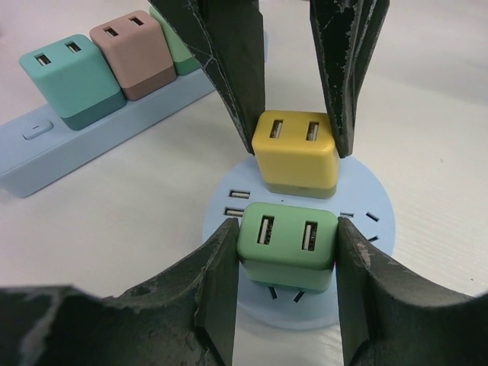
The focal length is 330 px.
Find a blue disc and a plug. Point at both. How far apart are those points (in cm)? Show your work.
Blue disc: at (359, 202), depth ≈ 18.9 cm
Plug: at (67, 70), depth ≈ 19.0 cm
Offset in the image plane ≈ 18.6 cm
Depth offset = 19.0 - 18.9 = 0.1 cm
Distance = sqrt(offset in the image plane^2 + depth offset^2) = sqrt(18.6^2 + 0.1^2) = 18.6 cm
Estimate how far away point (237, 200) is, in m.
0.191
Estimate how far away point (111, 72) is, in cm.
21.3
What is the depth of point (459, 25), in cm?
35.8
